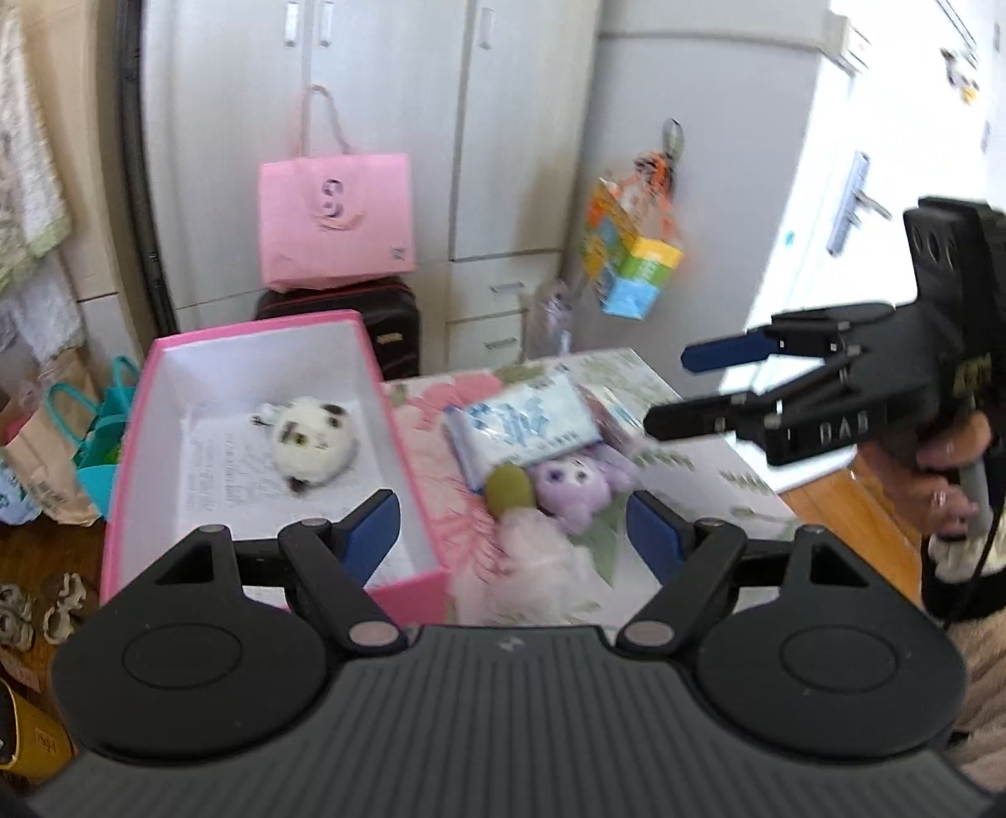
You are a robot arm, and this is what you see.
Prompt: Would you say the green-headed doll or the colourful bag at 635,252 is farther from the camera?
Response: the colourful bag

Prompt: Can I get the width of the tissue pack? Roughly is fine. Write numbers in words.
Response: seventy-three millimetres

Prompt: Is the pink box farther from the camera than the black suitcase, or is it the other way around?
Response: the black suitcase

Prompt: How far is the panda plush at 312,444 from where the picture was taken? Roughly is fine. Write numbers in words.
Response: three hundred forty-six millimetres

Prompt: Camera-to-floral table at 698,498 range? Roughly is fine. Write numbers in words.
Response: four hundred thirty-five millimetres

Prompt: Estimate the distance between the camera and the purple plush at 569,488. Roughly is fine. Write numbers in words.
Response: three hundred eighty-two millimetres

